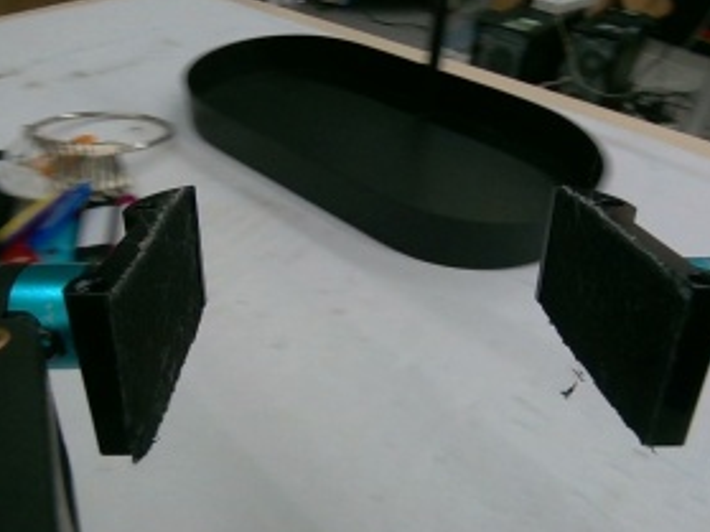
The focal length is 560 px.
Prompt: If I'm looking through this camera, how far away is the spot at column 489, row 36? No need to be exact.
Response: 157 centimeters

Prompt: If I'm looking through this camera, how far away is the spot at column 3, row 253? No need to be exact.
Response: 26 centimeters

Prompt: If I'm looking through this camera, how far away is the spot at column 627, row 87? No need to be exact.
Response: 173 centimeters

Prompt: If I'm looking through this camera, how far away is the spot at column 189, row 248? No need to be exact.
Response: 10 centimeters

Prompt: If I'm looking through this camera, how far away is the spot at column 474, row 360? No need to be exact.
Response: 24 centimeters

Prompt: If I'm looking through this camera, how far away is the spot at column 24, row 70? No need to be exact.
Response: 45 centimeters

